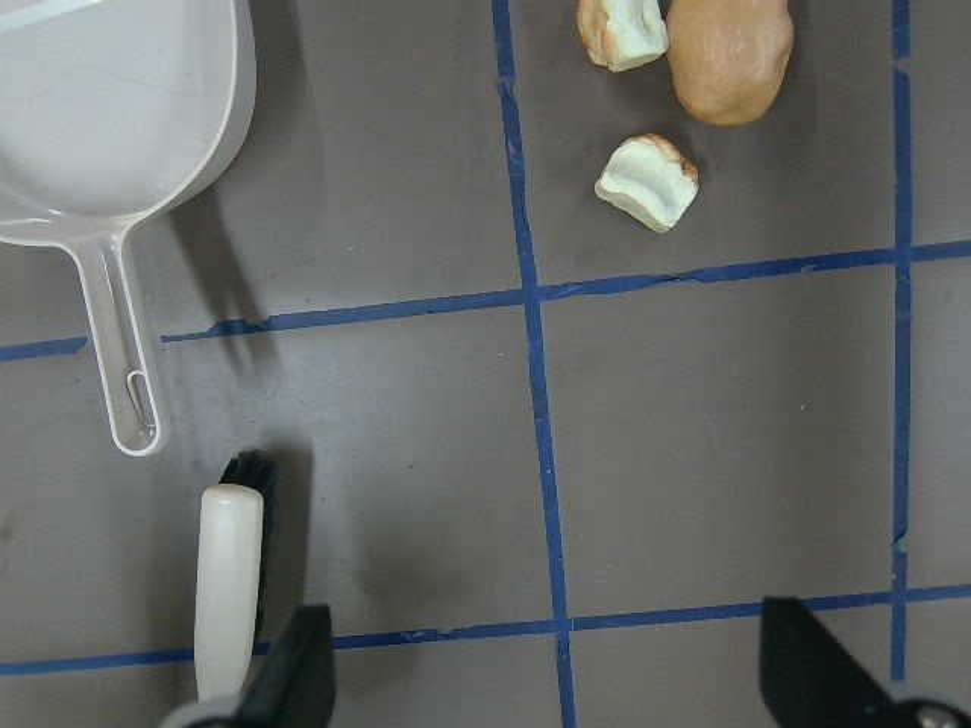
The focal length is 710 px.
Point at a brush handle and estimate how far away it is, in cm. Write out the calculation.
Pixel: (231, 522)
Endpoints: (196, 590), (256, 594)
Apparent size = √((256 − 196)² + (594 − 590)²) = 60 px
Physical size ≈ 3.8 cm
Distance from the camera = focal length × physical size / apparent size = 710 × 3.8 / 60 = 45.0 cm
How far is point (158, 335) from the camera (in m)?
0.475
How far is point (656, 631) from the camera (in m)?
0.504
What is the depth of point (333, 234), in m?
0.456
